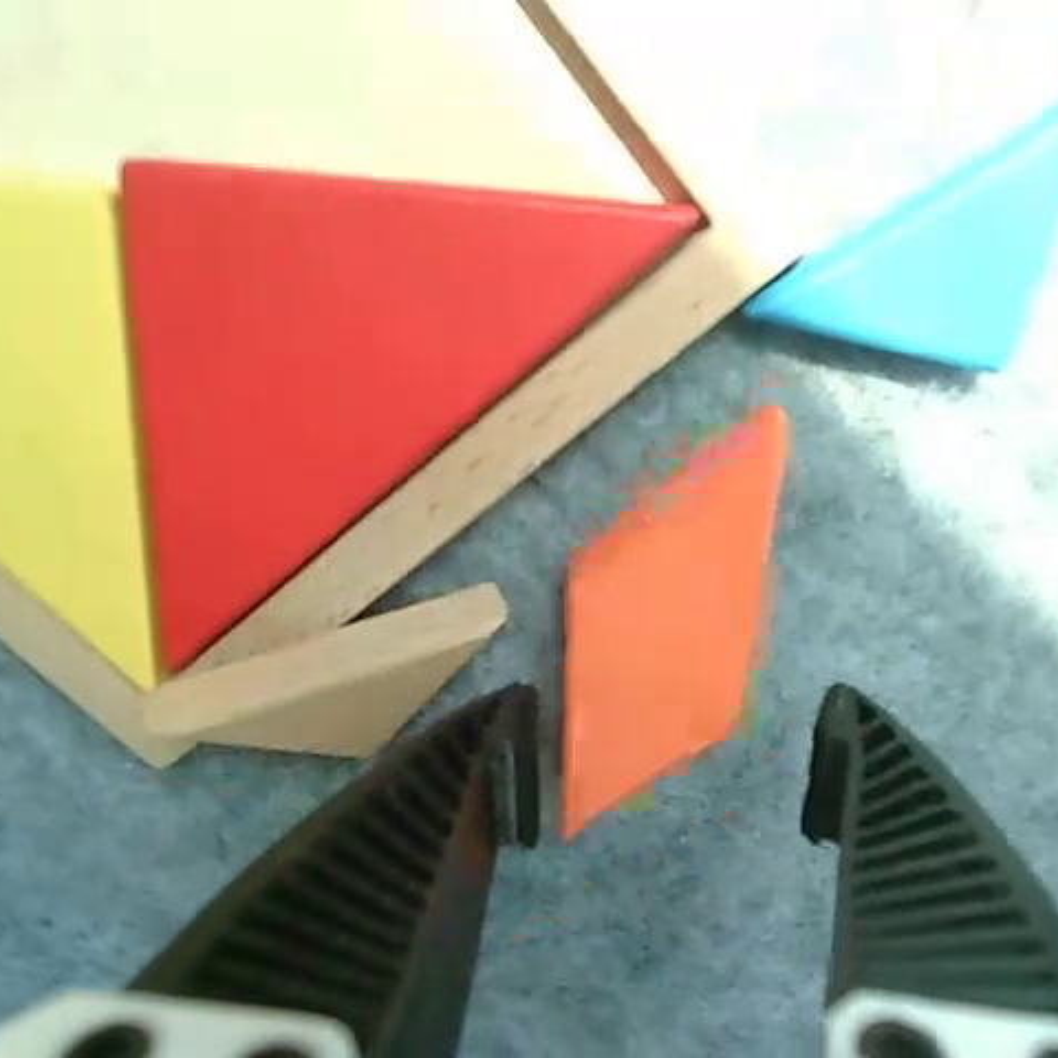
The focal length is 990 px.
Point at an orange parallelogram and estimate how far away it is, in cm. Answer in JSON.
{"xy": [673, 616], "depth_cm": 13.8}
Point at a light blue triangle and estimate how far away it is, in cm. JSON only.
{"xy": [948, 245], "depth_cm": 12.2}
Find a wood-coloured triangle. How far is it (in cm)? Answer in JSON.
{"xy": [320, 675], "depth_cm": 14.0}
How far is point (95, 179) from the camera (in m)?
0.12
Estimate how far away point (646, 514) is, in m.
0.14
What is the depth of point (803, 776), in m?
0.16
